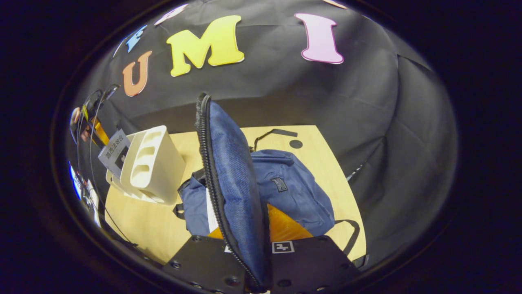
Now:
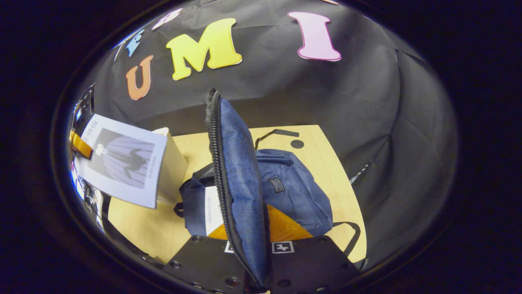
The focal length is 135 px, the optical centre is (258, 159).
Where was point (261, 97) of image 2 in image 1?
[261, 97]
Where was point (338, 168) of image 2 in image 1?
[336, 168]
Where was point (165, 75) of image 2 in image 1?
[163, 71]
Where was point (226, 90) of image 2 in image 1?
[226, 88]
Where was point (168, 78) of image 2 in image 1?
[166, 74]
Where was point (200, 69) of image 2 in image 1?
[199, 66]
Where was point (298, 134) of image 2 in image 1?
[297, 135]
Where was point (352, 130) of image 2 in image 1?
[349, 131]
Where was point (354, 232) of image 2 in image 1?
[353, 230]
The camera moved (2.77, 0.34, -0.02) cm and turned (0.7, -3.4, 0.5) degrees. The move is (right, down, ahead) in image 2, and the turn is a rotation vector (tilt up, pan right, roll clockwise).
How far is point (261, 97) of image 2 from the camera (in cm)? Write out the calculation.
Same point in image 1: (261, 97)
Lens distortion: too large to triangulate
Estimated depth ≈ 50.2 cm
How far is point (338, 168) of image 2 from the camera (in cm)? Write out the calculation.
Same point in image 1: (336, 168)
Lens distortion: too large to triangulate
Estimated depth ≈ 39.0 cm
